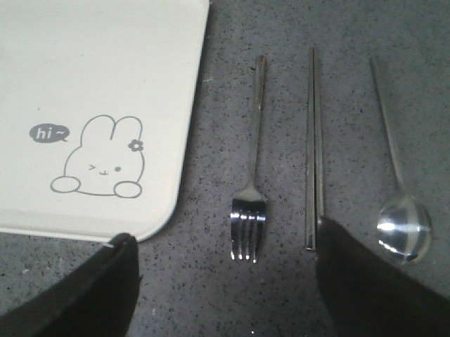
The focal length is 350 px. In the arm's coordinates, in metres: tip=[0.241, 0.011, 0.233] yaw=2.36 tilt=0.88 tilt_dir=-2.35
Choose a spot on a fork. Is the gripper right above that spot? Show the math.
Fork: at (247, 215)
Where the gripper would land: (232, 306)
Gap right in the image ≈ 0.012 m
Gap up in the image ≈ 0.059 m
Image right, in the arm's axes = (cos(yaw), sin(yaw)) = (cos(2.36), sin(2.36)) = (-0.710, 0.704)
Image up, in the arm's axes = (-sin(yaw), cos(yaw)) = (-0.704, -0.710)
Move = gap right × image right + gap up × image up = 0.012 × (-0.710, 0.704) + 0.059 × (-0.704, -0.710) = (-0.050, -0.033) m
Goal = tip + move = (0.241, 0.011) + (-0.050, -0.033) = (0.191, -0.022) m
Distance to move = √((-0.050)² + (-0.033)²) = 0.060 m
Lined up (within 0.02 m)? 0.060 ≥ 0.02, so no
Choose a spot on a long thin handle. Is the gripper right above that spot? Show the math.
Long thin handle: at (260, 71)
Where the gripper would land: (232, 306)
Gap right in the image ≈ 0.029 m
Gap up in the image ≈ 0.192 m
Image right, in the arm's axes = (cos(yaw), sin(yaw)) = (cos(2.36), sin(2.36)) = (-0.710, 0.704)
Image up, in the arm's axes = (-sin(yaw), cos(yaw)) = (-0.704, -0.710)
Move = gap right × image right + gap up × image up = 0.029 × (-0.710, 0.704) + 0.192 × (-0.704, -0.710) = (-0.156, -0.116) m
Goal = tip + move = (0.241, 0.011) + (-0.156, -0.116) = (0.085, -0.105) m
Distance to move = √((-0.156)² + (-0.116)²) = 0.194 m
Lined up (within 0.02 m)? 0.194 ≥ 0.02, so no
